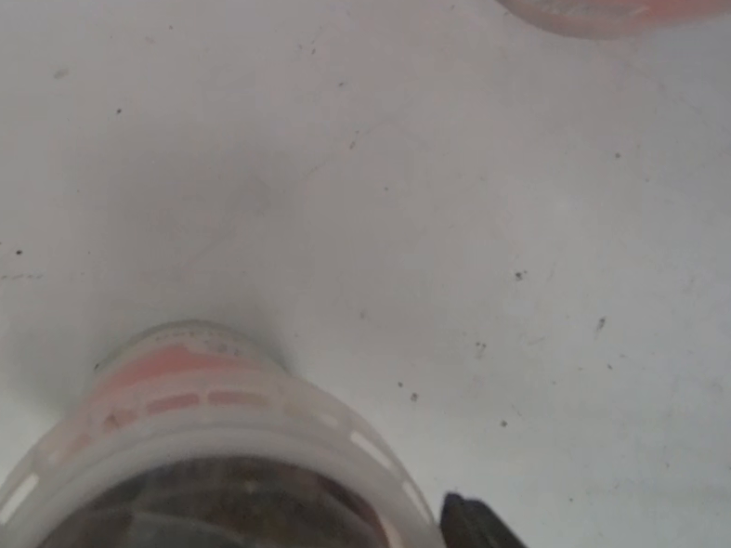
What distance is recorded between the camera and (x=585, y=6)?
0.13 m

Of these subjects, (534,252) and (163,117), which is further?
(534,252)

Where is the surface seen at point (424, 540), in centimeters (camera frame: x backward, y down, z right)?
(-9.2, 3.2, 0.6)

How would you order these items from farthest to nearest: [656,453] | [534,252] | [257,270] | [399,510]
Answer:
[656,453] → [534,252] → [257,270] → [399,510]

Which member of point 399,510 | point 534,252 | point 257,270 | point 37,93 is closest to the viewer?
point 399,510

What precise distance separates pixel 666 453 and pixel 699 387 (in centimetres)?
1.7

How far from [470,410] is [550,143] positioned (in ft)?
0.20

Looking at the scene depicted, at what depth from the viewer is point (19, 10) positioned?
0.11m

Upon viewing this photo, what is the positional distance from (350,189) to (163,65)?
0.05m

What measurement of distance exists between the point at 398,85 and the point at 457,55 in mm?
14

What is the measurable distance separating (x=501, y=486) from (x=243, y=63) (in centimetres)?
11.3

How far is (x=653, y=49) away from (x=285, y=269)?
0.10 meters

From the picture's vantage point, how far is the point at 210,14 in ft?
0.40

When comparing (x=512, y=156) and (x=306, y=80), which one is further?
(x=512, y=156)

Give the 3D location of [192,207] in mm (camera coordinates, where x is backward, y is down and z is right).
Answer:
(-131, -13, -37)

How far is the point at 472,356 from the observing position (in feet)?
0.53

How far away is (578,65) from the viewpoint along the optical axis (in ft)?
0.51

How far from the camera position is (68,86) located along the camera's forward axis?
0.382ft

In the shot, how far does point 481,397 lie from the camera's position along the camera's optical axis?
166mm

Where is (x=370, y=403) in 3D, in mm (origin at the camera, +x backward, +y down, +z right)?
(-156, 27, -1)

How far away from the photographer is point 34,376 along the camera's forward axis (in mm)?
128

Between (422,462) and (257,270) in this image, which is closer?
(257,270)

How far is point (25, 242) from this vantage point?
4.76 inches
